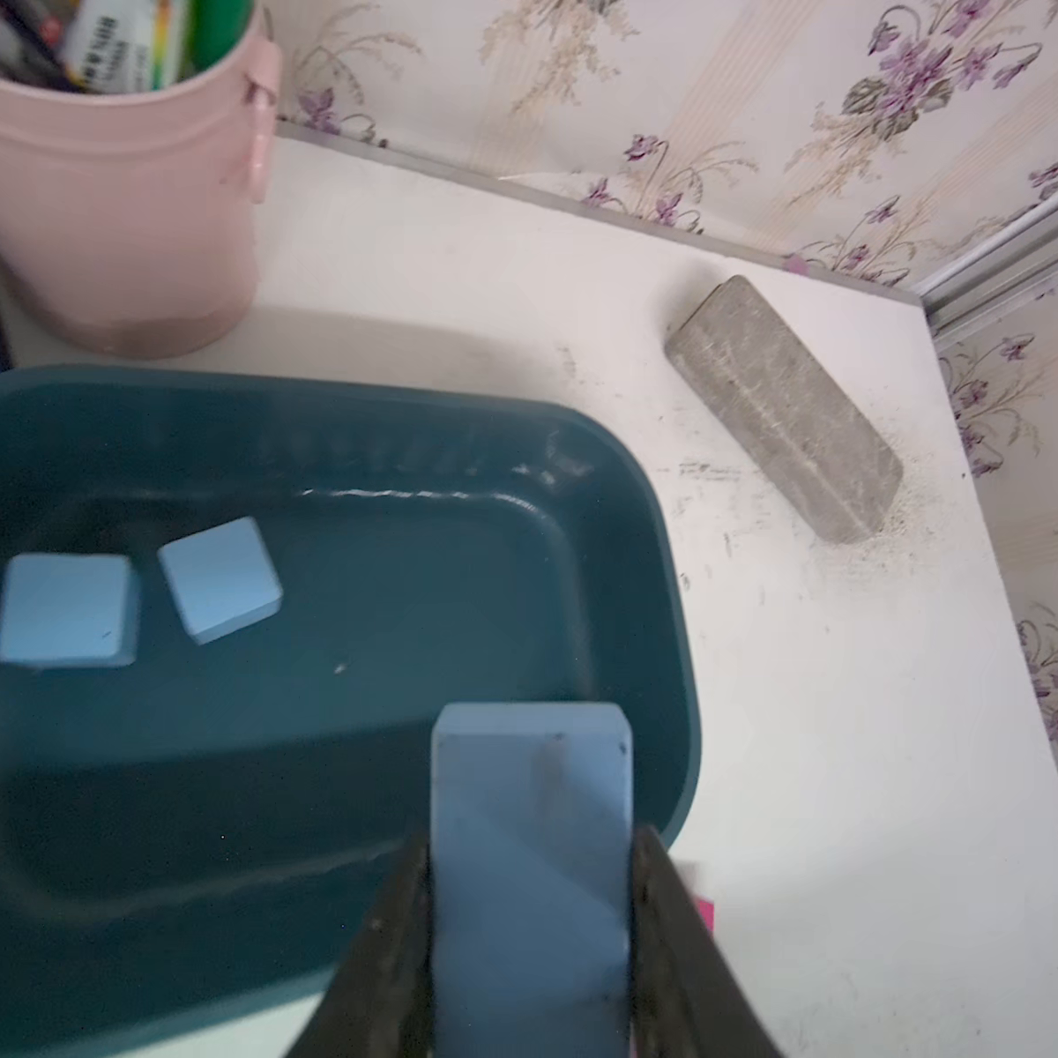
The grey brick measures 6.9 cm across.
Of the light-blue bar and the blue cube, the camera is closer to the light-blue bar.
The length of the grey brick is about 16.3 cm.
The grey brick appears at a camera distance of 34.2 cm.
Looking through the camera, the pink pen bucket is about 17.3 cm away.
